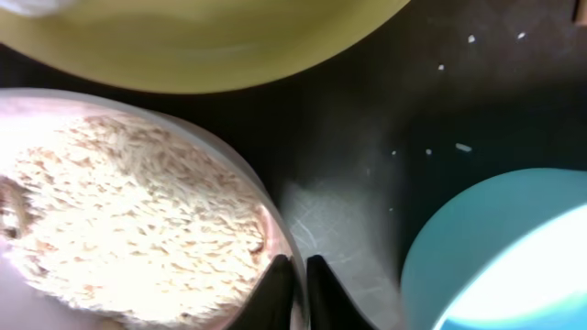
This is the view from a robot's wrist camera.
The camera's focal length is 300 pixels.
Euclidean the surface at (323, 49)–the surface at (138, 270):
11.0 centimeters
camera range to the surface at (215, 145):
10.7 centimeters
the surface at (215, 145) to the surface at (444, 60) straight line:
8.6 centimeters
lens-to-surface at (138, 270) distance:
12.0 centimeters
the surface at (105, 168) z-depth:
10.8 centimeters
